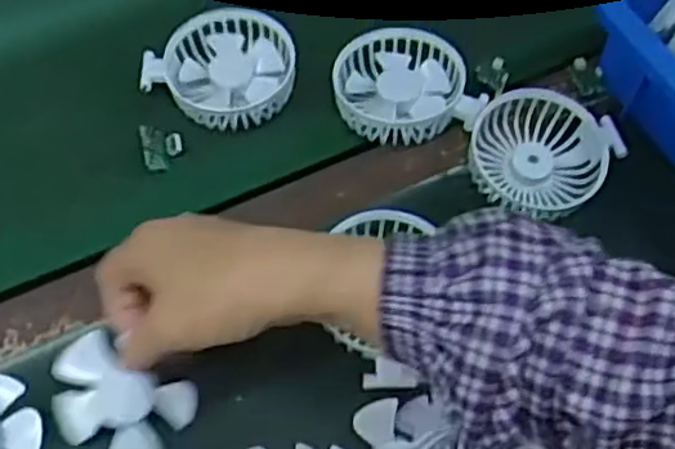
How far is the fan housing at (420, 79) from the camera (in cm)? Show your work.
Endpoints: (334, 97), (489, 97)
True size ≈ 10.7 cm
Size in pixels = 489 - 334 = 155 px
Focal length ≈ 810 px
Depth = focal length · true size / size in pixels = 810 · 10.7 / 155 = 55.9 cm
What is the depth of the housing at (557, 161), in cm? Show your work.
Endpoints: (467, 152), (628, 152)
True size ≈ 10.7 cm
Size in pixels = 628 - 467 = 161 px
Depth = focal length · true size / size in pixels = 810 · 10.7 / 161 = 53.8 cm
